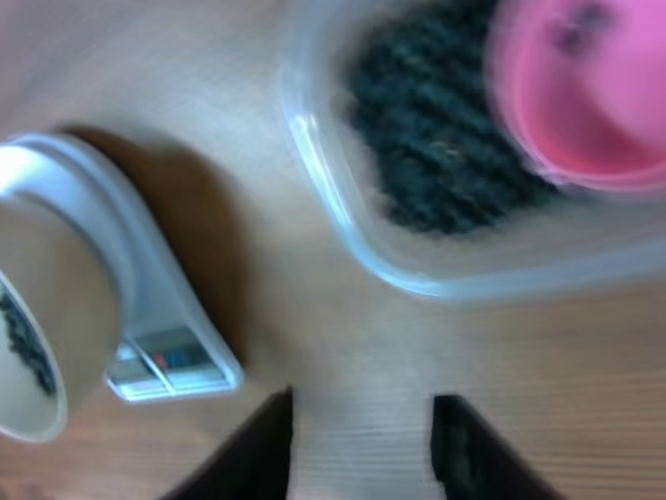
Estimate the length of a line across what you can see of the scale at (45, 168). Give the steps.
Actual size ~ 22.2 cm
Edges: (17, 136), (197, 395)
Size in the image = sqrt((197 - 17)**2 + (395 - 136)**2) = 315 px
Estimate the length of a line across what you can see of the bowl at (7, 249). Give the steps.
Actual size ~ 15.5 cm
Edges: (24, 202), (24, 440)
Size in the image = 440 - 202 = 238 px
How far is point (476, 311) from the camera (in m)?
0.248
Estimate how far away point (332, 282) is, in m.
0.278
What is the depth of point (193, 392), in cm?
35.7
